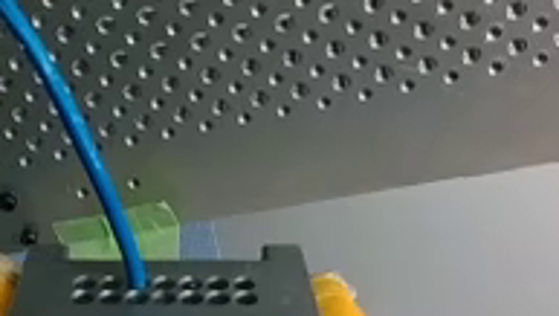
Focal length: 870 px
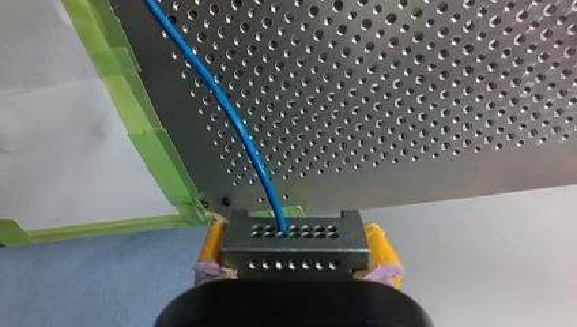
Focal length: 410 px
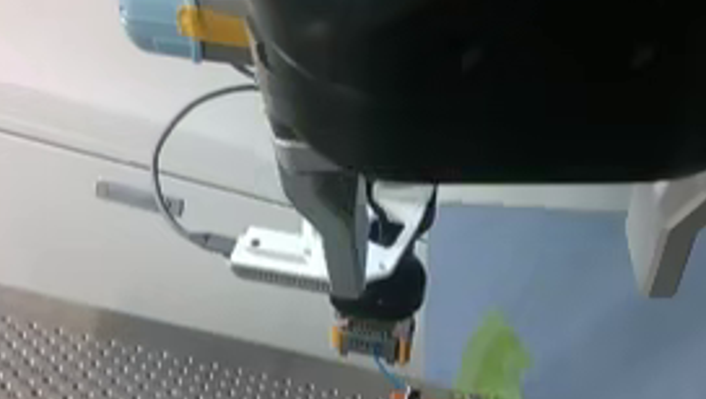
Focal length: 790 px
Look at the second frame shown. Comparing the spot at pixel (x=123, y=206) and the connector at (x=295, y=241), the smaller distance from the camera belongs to the connector at (x=295, y=241).
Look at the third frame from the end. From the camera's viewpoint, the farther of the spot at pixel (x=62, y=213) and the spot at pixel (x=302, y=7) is the spot at pixel (x=62, y=213).
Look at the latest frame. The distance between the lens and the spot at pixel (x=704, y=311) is 1016 millimeters.
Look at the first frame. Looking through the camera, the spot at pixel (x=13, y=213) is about 479 millimeters away.
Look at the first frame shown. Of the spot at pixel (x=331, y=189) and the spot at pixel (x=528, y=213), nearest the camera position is the spot at pixel (x=331, y=189).
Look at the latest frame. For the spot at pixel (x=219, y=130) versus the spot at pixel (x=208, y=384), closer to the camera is the spot at pixel (x=208, y=384).
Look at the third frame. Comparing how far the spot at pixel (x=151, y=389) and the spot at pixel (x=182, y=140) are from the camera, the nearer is the spot at pixel (x=151, y=389).
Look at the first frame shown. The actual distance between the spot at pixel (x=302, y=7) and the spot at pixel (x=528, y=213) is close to 517 millimeters.
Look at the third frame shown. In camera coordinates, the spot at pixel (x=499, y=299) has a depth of 1034 millimeters.
